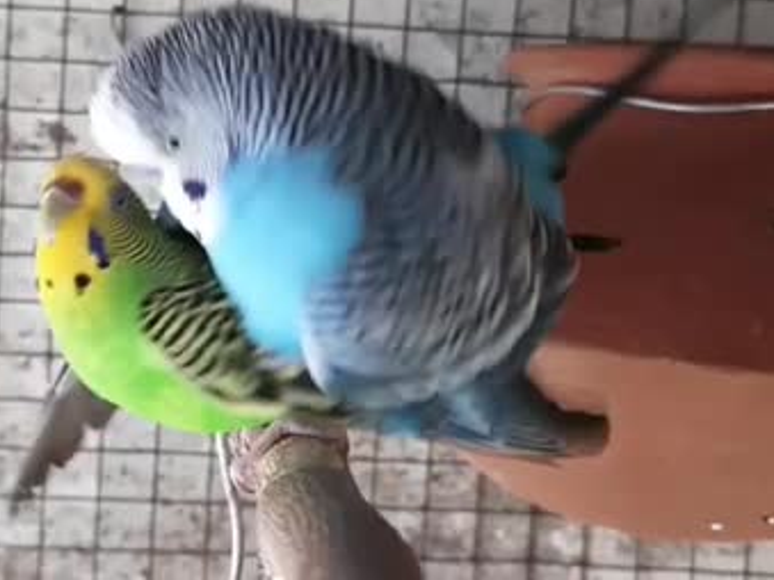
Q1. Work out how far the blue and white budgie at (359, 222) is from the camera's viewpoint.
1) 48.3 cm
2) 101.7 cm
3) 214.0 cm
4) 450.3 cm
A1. 1) 48.3 cm

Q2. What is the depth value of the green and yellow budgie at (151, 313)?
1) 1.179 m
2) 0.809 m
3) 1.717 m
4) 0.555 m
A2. 4) 0.555 m

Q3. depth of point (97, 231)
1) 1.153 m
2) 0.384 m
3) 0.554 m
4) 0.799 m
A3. 3) 0.554 m

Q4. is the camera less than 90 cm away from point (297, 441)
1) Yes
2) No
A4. 1) Yes

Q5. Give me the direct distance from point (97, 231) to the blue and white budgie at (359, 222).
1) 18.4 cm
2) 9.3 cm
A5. 2) 9.3 cm

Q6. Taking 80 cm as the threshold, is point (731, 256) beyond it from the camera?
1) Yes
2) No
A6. 2) No

